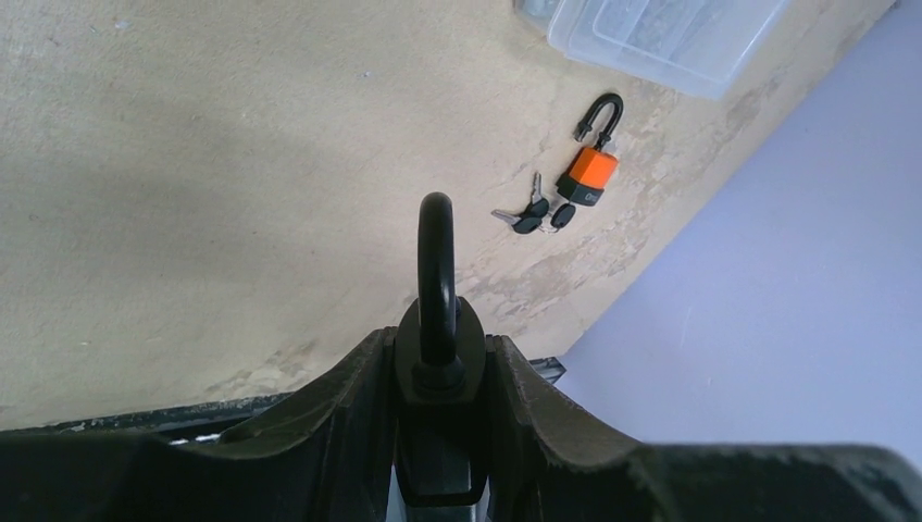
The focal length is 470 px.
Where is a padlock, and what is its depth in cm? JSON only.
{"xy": [581, 184], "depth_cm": 36.4}
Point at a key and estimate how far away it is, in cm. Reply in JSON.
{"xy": [523, 223], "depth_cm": 37.6}
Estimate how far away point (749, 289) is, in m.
0.662
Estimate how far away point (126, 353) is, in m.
0.241
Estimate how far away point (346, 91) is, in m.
0.213
